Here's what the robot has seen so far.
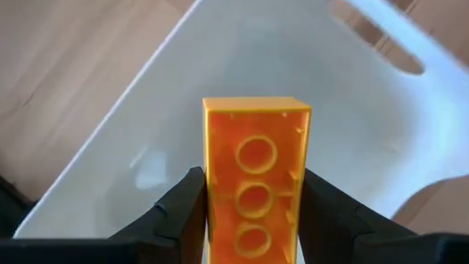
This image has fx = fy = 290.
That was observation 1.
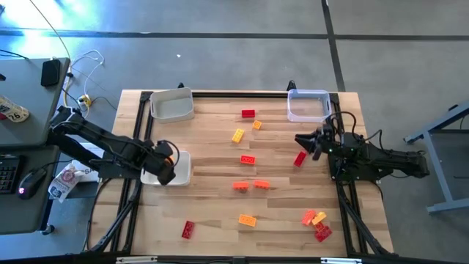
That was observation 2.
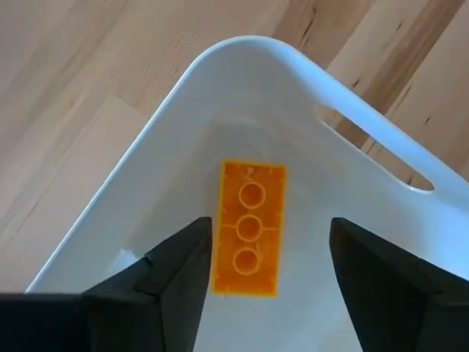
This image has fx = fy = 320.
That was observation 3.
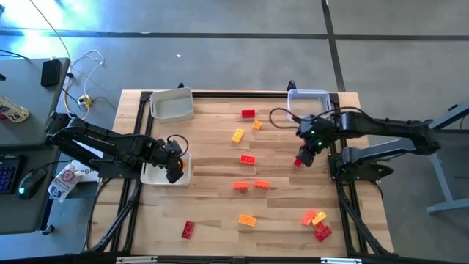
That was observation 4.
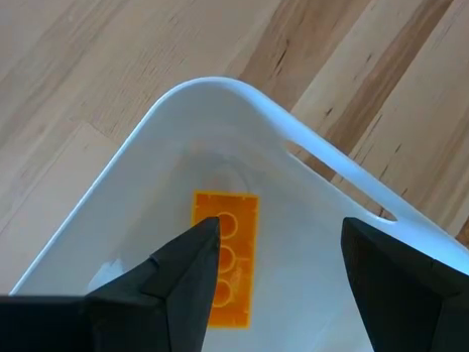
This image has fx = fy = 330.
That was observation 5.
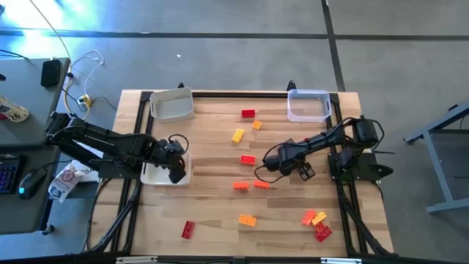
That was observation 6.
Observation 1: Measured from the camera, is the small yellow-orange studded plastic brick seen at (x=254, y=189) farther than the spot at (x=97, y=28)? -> no
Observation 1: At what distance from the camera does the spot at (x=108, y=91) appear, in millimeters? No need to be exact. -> about 201 mm
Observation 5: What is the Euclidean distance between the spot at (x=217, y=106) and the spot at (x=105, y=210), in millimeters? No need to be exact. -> about 84 mm
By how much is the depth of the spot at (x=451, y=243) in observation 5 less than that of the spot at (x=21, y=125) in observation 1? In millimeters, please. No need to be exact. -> 89 mm
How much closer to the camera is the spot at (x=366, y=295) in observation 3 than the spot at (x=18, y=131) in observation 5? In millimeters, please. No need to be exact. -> 98 mm
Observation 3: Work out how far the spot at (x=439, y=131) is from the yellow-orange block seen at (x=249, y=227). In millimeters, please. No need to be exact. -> about 136 mm
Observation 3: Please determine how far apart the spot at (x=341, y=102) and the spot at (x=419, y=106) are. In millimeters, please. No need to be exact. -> about 111 mm
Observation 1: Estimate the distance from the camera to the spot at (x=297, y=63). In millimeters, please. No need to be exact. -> about 201 mm
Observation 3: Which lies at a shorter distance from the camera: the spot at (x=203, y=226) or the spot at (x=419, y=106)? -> the spot at (x=203, y=226)
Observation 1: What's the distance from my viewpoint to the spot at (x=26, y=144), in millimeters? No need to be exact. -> about 203 mm
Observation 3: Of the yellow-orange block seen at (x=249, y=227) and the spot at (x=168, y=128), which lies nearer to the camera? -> the yellow-orange block seen at (x=249, y=227)
